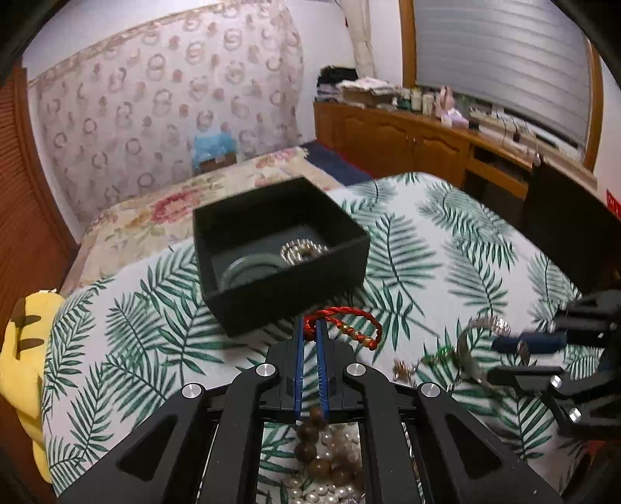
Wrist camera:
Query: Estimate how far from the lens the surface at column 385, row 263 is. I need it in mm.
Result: The surface at column 385, row 263 sits about 231 mm away.
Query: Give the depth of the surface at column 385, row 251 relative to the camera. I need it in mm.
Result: About 243 mm.
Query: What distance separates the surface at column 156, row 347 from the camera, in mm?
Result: I'd estimate 171 mm.
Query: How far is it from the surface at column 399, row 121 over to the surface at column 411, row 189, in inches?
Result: About 49.2 in apart.
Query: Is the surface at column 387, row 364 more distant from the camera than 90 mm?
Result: Yep
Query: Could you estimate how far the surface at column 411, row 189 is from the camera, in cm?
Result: Its depth is about 33.9 cm.
